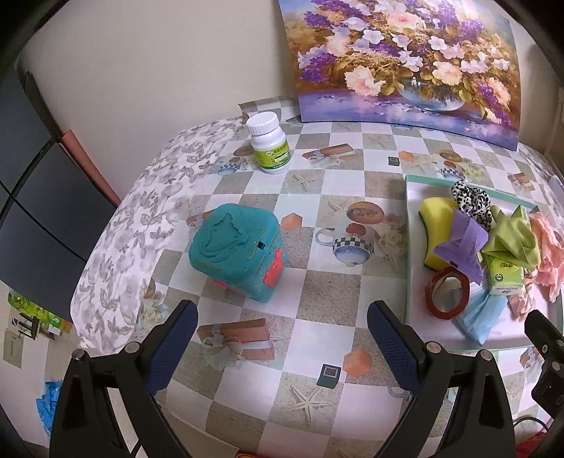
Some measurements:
Query: How far would I have to move to get from pixel x=204, y=162 to pixel x=357, y=148 in a straight line?
(a) 15.6 cm
(b) 33.9 cm
(c) 7.2 cm
(d) 3.3 cm
Result: b
Query: How far would I have to move to get from pixel x=238, y=167 to pixel x=300, y=338 in a straight line?
(a) 48.2 cm
(b) 33.9 cm
Result: b
Query: How far would I have to move to get from pixel x=113, y=128 to pixel x=252, y=272 in a straight line?
(a) 110.8 cm
(b) 166.1 cm
(c) 249.0 cm
(d) 373.1 cm
Result: a
Query: For pixel x=113, y=128 and pixel x=357, y=148, which is farther from the camera?
(a) pixel x=113, y=128
(b) pixel x=357, y=148
Result: a
Query: How much distance separates the camera from pixel x=252, y=272?
(a) 10.0 cm
(b) 33.9 cm
(c) 18.4 cm
Result: c
Query: Depth estimate for pixel x=300, y=338, please.
(a) 21.7 cm
(b) 92.3 cm
(c) 10.5 cm
(d) 44.7 cm
Result: a
